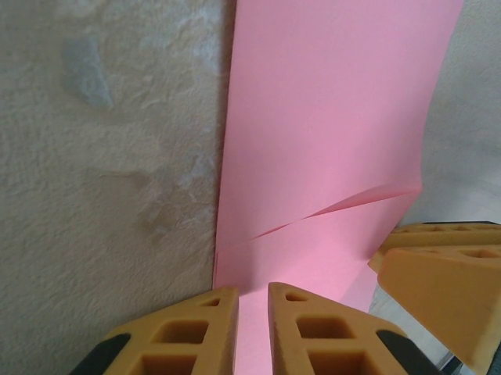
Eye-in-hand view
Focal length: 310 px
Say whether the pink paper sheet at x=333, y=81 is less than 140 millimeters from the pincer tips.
yes
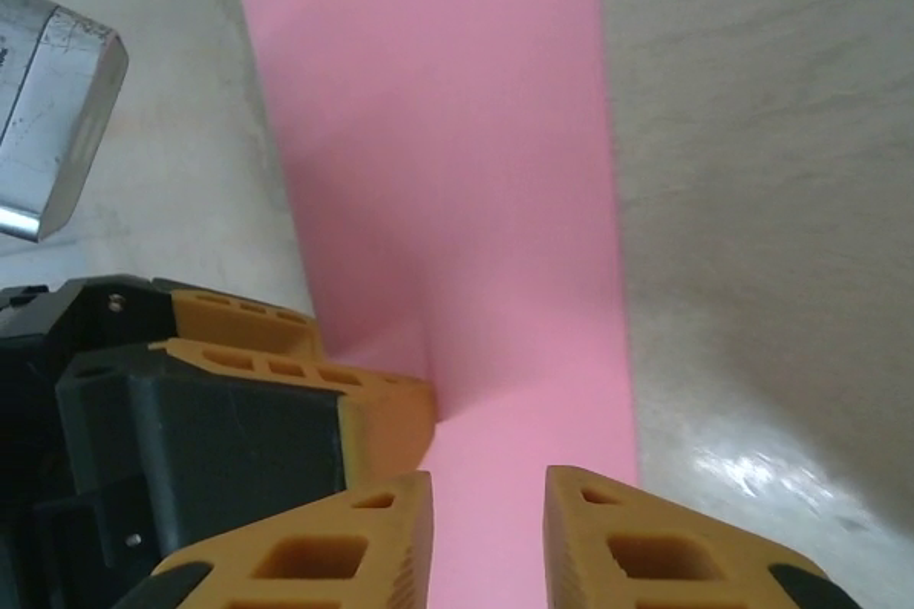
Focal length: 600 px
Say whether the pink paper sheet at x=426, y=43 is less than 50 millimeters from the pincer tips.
no
